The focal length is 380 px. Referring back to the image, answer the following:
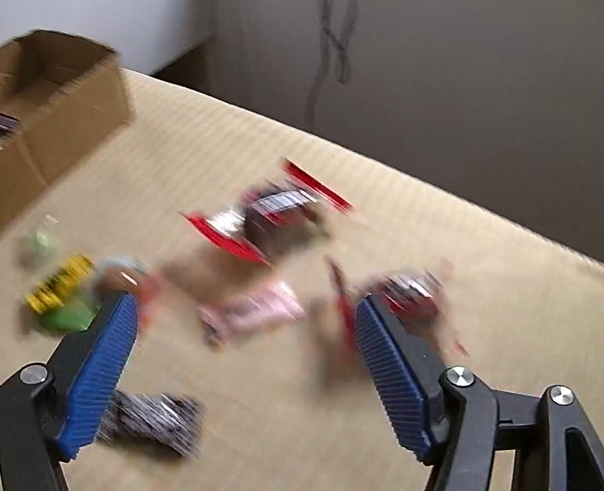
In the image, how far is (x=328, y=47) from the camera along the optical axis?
0.55 m

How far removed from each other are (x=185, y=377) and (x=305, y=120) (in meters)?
0.58

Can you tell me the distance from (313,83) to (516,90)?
13.24 inches

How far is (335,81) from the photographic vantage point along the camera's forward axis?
1.937ft

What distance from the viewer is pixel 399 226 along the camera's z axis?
0.796 ft

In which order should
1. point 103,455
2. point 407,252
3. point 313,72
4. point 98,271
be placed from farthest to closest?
1. point 313,72
2. point 407,252
3. point 98,271
4. point 103,455

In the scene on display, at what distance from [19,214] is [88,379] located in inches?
8.52

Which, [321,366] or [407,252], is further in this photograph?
[407,252]

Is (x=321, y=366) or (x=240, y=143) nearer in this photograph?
(x=321, y=366)

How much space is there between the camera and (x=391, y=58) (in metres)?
0.51

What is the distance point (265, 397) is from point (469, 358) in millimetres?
112

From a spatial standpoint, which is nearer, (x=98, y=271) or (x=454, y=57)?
(x=98, y=271)

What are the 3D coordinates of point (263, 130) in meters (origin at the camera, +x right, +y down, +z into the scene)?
(-0.028, -0.087, 0.284)

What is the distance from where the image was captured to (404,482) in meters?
0.16

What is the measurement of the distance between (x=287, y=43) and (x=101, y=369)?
616 millimetres

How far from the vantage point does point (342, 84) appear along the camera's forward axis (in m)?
0.59

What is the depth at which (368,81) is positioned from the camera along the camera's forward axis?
558 mm

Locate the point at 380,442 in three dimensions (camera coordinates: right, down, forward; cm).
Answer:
(4.1, 9.7, 17.0)

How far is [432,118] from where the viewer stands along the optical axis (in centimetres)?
54.9

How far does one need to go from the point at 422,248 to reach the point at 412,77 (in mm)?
382

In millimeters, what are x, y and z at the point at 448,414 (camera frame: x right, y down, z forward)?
(32, 36, 73)

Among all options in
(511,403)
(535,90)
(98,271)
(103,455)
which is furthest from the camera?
(535,90)

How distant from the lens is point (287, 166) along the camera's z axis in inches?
9.62
